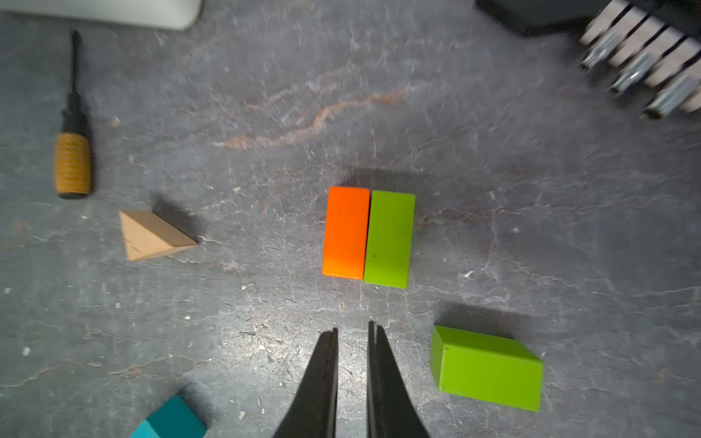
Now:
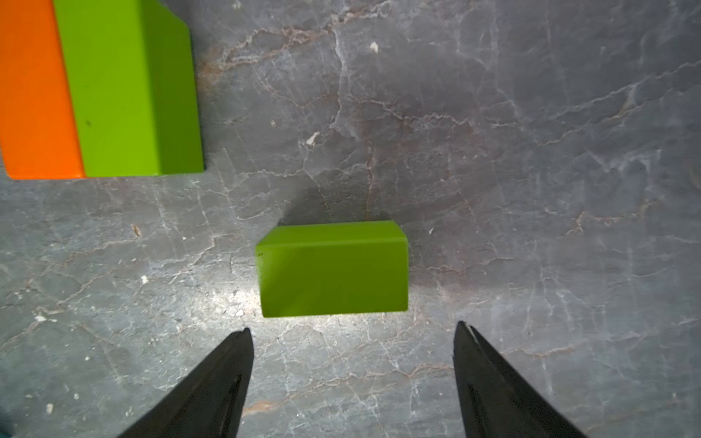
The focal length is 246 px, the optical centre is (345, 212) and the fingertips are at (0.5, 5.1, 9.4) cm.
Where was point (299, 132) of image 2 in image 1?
[460, 269]
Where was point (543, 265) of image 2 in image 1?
[632, 403]
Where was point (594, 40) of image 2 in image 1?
[666, 254]
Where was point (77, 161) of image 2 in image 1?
[361, 272]
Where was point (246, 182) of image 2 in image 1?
[420, 291]
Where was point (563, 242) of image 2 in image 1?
[649, 388]
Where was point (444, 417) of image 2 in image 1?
out of view
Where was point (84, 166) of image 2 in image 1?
[364, 275]
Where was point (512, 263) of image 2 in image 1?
[606, 395]
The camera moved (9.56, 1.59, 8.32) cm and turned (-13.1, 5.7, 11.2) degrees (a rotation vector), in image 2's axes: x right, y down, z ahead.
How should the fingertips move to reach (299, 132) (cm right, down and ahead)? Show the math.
Same point in image 1: (460, 269)
Lens distortion: small
Without the rotation = (460, 269) rotated by (13.1, -5.7, -11.2) degrees = (433, 191)
Disparity in x = 433 − 299 = 134 px
Pixels from centre = 433 − 345 = 88 px
Depth = (focal length × move right − pixels from centre × move ahead) ÷ disparity = (246 × 9.56 − 88 × 8.32) ÷ 134 = (2351.76 − 732.16) ÷ 134 = 1619.6 ÷ 134 = 12.1 cm
Right of the camera ≈ -2.2 cm
Down from the camera ≈ -3.7 cm
Offset = (right, down, depth) − fingertips = (-2.2, -3.7, 12.1) − (0.5, 5.1, 9.4) = (-2.7, -8.8, 2.7) cm
Would the fingertips close on that exact spot? no
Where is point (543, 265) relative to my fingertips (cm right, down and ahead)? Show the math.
Same point in image 1: (632, 403)
Lens distortion: small
Without the rotation = (632, 403) rotated by (13.1, -5.7, -11.2) degrees = (575, 269)
Disparity in x = 575 − 543 = 32 px
Pixels from centre = 575 − 345 = 230 px
Depth = (focal length × move right − pixels from centre × move ahead) ÷ disparity = (246 × 9.56 − 230 × 8.32) ÷ 32 = (2351.76 − 1913.6) ÷ 32 = 438.16 ÷ 32 = 13.7 cm
Right of the camera ≈ 11.1 cm
Down from the camera ≈ 2.8 cm
Offset = (right, down, depth) − fingertips = (11.1, 2.8, 13.7) − (0.5, 5.1, 9.4) = (10.6, -2.3, 4.3) cm
Would the fingertips close on that exact spot? no
